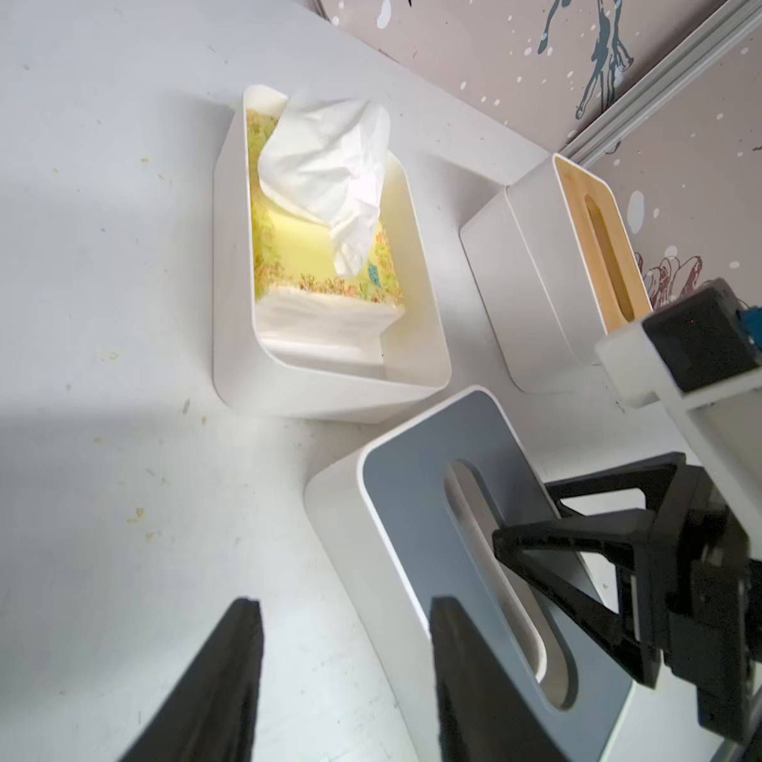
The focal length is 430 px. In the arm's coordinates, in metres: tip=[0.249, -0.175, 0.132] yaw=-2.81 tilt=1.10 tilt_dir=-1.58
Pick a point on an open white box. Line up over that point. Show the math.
Open white box: pixel (328, 389)
Going straight down, the gripper lands at: (194, 628)
Offset right in the image ≈ 0.035 m
Offset up in the image ≈ 0.098 m
Image right, in the arm's axes = (cos(yaw), sin(yaw)) = (cos(-2.81), sin(-2.81)) = (-0.946, -0.326)
Image up, in the arm's axes = (-sin(yaw), cos(yaw)) = (0.326, -0.946)
Move = offset right × image right + offset up × image up = 0.035 × (-0.946, -0.326) + 0.098 × (0.326, -0.946) = (-0.001, -0.104) m
Goal = tip + move = (0.249, -0.175) + (-0.001, -0.104) = (0.248, -0.279) m
Length of the move = √((-0.001)² + (-0.104)²) = 0.104 m
Lined up before the move (within 0.02 m)? 0.104 ≥ 0.02, so no
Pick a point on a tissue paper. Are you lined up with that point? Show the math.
Tissue paper: pixel (328, 172)
Going straight down, the gripper lands at: (194, 628)
Offset right in the image ≈ 0.018 m
Offset up in the image ≈ 0.215 m
Image right, in the arm's axes = (cos(yaw), sin(yaw)) = (cos(-2.81), sin(-2.81)) = (-0.946, -0.326)
Image up, in the arm's axes = (-sin(yaw), cos(yaw)) = (0.326, -0.946)
Move = offset right × image right + offset up × image up = 0.018 × (-0.946, -0.326) + 0.215 × (0.326, -0.946) = (0.053, -0.209) m
Goal = tip + move = (0.249, -0.175) + (0.053, -0.209) = (0.302, -0.384) m
Length of the move = √(0.053² + (-0.209)²) = 0.216 m
Lined up (within 0.02 m)? 0.216 ≥ 0.02, so no
